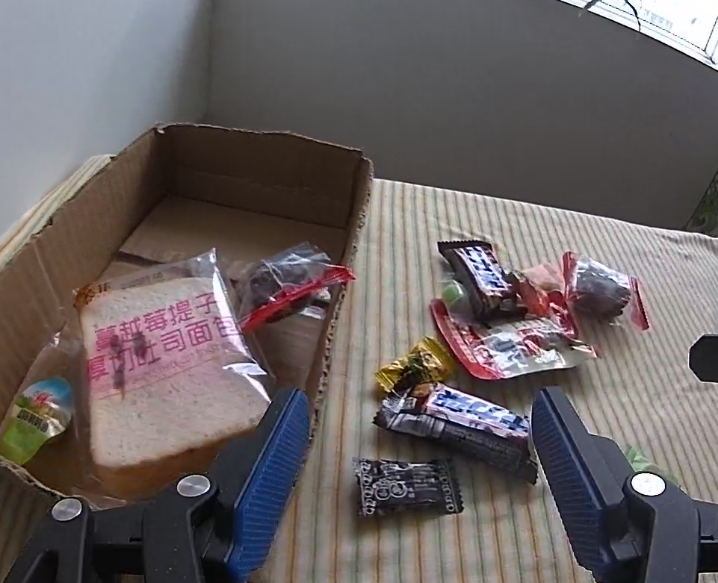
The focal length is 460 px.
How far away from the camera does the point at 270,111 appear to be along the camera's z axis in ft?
2.52

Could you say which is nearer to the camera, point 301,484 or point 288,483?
point 288,483

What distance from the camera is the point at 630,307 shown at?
1.003 feet

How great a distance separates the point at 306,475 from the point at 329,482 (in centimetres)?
1.1

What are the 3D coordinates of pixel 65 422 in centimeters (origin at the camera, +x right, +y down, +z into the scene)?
(-13.5, 5.9, 17.2)

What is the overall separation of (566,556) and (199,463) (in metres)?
0.17

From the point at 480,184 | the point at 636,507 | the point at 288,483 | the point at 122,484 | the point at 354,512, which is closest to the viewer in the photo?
the point at 636,507

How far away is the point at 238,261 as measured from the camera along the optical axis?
0.29 meters

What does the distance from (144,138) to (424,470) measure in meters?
0.28

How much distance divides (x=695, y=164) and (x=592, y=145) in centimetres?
29.1

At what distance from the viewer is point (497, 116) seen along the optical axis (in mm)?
768

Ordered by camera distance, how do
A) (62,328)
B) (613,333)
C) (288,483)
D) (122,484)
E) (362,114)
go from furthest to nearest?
1. (362,114)
2. (613,333)
3. (62,328)
4. (122,484)
5. (288,483)

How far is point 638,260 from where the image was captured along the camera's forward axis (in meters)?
0.38

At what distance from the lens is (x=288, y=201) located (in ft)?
1.08

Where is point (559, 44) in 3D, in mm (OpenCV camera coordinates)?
(339, -435, 664)

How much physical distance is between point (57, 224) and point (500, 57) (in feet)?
2.38

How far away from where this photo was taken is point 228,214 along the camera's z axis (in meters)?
0.33

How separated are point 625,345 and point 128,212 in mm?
368

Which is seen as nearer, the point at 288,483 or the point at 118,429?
the point at 288,483

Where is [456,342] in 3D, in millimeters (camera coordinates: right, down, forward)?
(58, 31, 270)

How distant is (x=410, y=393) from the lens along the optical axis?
233 millimetres

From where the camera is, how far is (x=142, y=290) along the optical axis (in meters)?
0.21

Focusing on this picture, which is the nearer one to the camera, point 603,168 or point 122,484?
point 122,484
